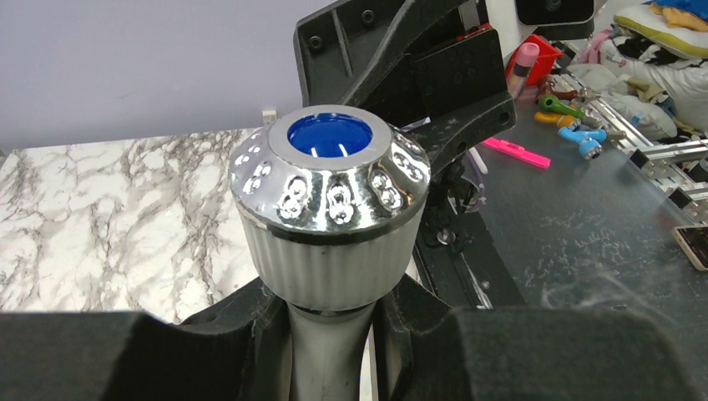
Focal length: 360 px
farthest of the surface at <647, 55> and the surface at <153, 271> - The surface at <647, 55>
camera depth of the surface at <185, 22> - 63 cm
more remote of the surface at <45, 243> and the surface at <607, 119> - The surface at <607, 119>
the surface at <277, 265> observed depth - 6 cm
the surface at <109, 64> camera distance - 66 cm
